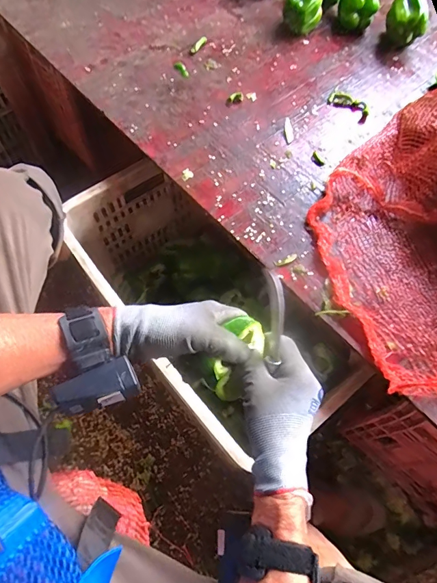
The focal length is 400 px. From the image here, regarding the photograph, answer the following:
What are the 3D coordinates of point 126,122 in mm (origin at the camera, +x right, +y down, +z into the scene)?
(-148, -273, 655)

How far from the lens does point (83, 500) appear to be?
1.491 ft

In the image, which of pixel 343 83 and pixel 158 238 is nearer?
pixel 343 83

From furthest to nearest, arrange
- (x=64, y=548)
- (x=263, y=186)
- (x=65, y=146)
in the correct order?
(x=65, y=146), (x=263, y=186), (x=64, y=548)

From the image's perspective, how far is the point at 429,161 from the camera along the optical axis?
0.55 m

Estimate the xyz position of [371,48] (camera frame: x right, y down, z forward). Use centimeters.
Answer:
(28.8, -45.6, 75.8)

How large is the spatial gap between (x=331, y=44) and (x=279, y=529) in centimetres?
81.9

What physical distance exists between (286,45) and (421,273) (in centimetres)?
50.7

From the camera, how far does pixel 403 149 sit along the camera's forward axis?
1.900ft

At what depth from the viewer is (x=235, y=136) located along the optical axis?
2.124 feet

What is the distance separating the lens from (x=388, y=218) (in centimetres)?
57.9

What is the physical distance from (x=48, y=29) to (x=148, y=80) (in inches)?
9.13

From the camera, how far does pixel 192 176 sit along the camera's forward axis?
24.07 inches

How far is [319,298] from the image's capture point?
52.3 centimetres

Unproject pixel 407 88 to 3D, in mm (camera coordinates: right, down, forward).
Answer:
(336, -359, 708)

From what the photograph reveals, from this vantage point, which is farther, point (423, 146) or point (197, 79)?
point (197, 79)

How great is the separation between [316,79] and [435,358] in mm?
526

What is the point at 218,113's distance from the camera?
66.8cm

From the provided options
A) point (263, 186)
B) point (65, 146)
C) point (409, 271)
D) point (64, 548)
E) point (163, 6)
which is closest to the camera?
point (64, 548)

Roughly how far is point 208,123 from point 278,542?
1.926ft

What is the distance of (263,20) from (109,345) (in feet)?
2.41

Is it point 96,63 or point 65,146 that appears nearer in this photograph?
point 96,63

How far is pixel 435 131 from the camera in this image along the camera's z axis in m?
0.55
